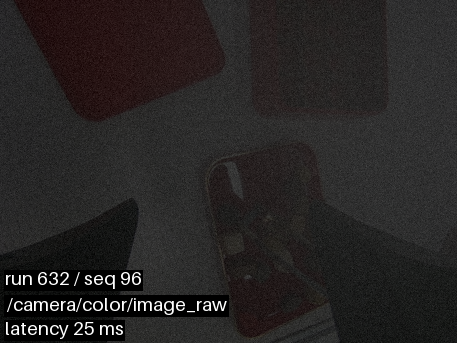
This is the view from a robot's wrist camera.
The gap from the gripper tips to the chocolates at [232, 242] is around 20.9 centimetres.
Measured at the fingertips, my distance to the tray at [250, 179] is 22.4 centimetres.
